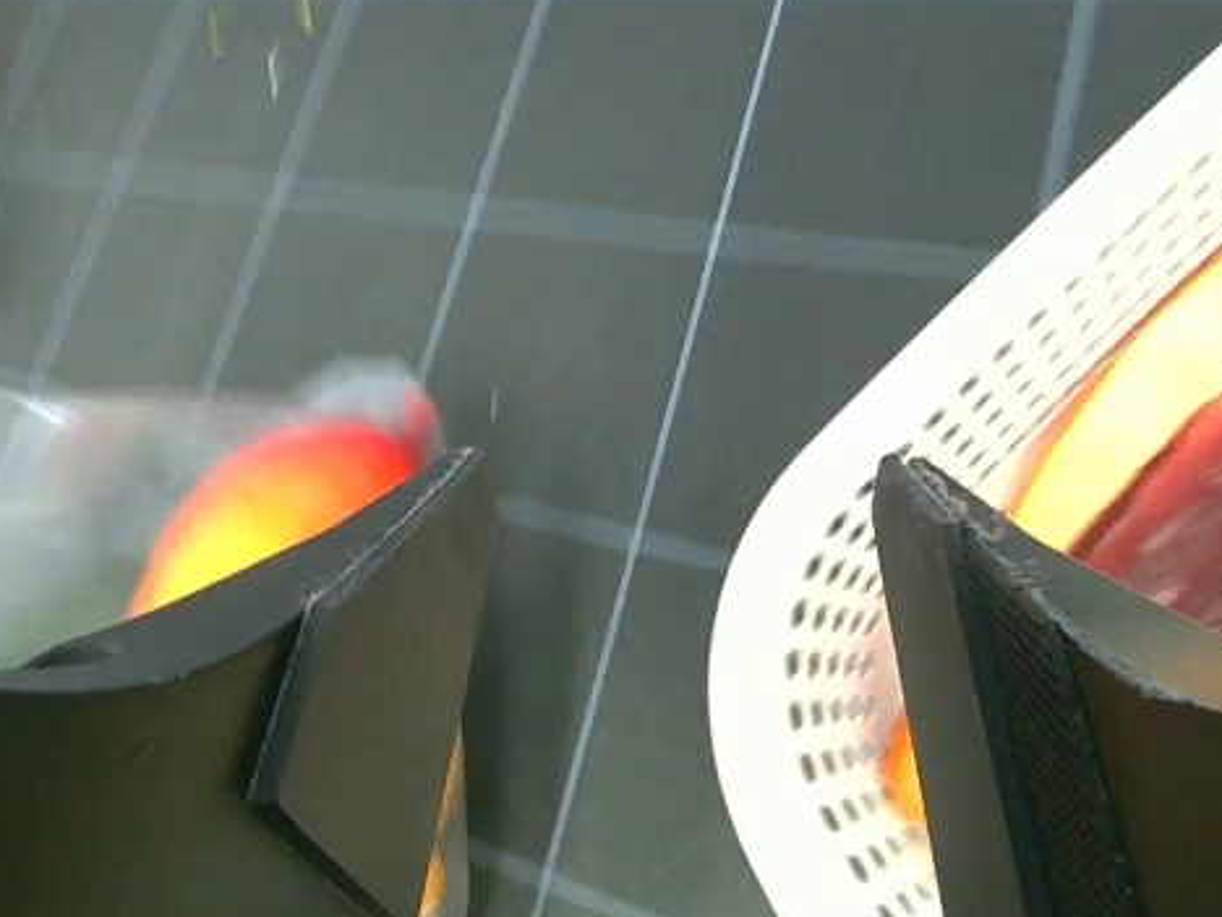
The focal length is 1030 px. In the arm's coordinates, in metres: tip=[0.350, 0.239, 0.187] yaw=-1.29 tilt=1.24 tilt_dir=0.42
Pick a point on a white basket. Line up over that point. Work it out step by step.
White basket: at (818, 523)
Spot straight below the gripper: (853, 574)
Error right in the image ≈ -0.005 m
Error up in the image ≈ 0.010 m
Image right, in the arm's axes = (cos(yaw), sin(yaw)) = (cos(-1.29), sin(-1.29)) = (0.277, -0.961)
Image up, in the arm's axes = (-sin(yaw), cos(yaw)) = (0.961, 0.277)
Move = error right * image right + error up * image up = -0.005 * (0.277, -0.961) + 0.010 * (0.961, 0.277) = (0.008, 0.008) m
Target = tip + move = (0.350, 0.239) + (0.008, 0.008) = (0.358, 0.247) m
Length of the move = sqrt(0.008^2 + 0.008^2) = 0.011 m
Already lined up (within 0.02 m)? 0.011 < 0.02, so yes
